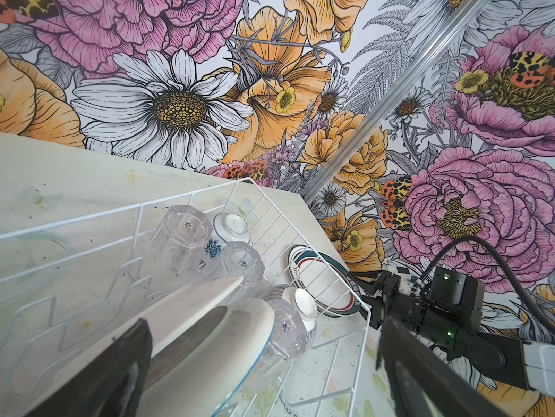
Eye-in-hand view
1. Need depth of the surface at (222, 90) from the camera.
48.6 cm
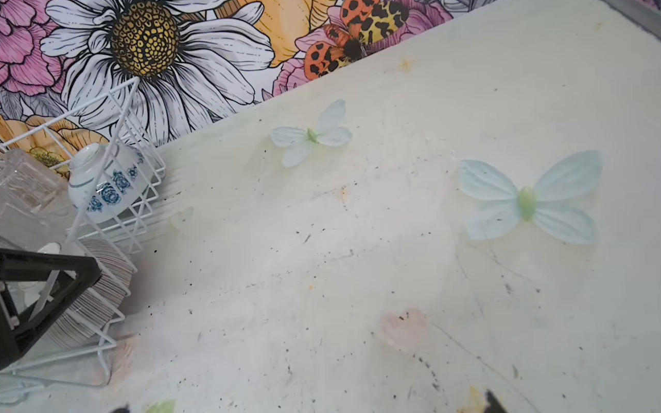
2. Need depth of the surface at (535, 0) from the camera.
44.4 cm
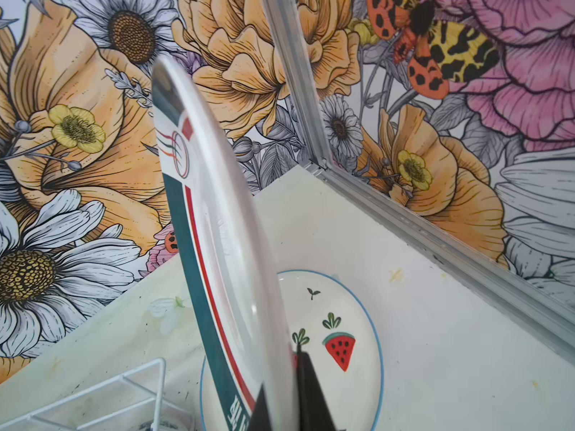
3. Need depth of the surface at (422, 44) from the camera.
25.6 cm
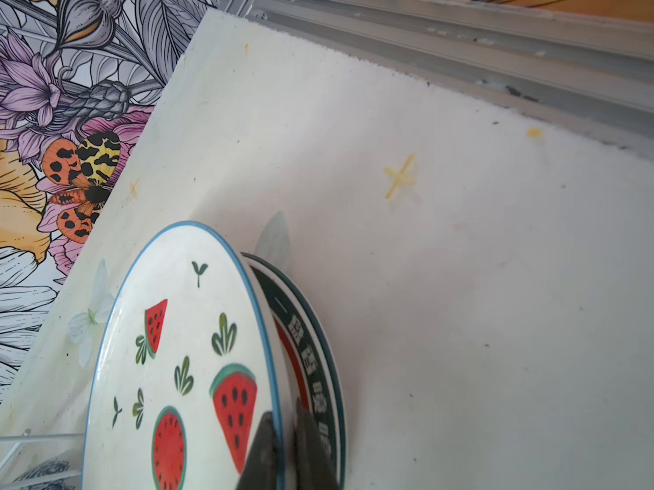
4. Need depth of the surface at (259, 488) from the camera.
5.9 cm
